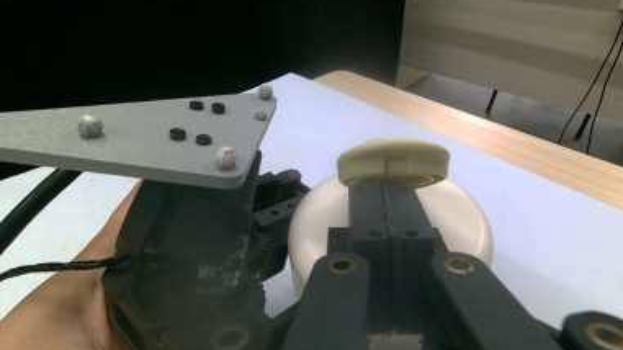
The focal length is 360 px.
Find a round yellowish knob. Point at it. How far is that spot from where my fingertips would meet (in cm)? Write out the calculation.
Where the fingertips would meet: at (374, 206), depth ≈ 11.2 cm
Round yellowish knob: at (406, 161), depth ≈ 9.8 cm
Ahead = object depth - fingertip depth = 9.8 - 11.2 = -1.4 cm
Right of the fingertips ≈ 0.8 cm
Down from the fingertips ≈ -1.3 cm
Total distance = √(ahead² + right² + down²) = √((-1.4)² + 0.8² + (-1.3)²) = 2.1 cm
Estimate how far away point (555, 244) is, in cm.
26.6
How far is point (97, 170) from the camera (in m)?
0.083
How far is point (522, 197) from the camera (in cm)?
30.9
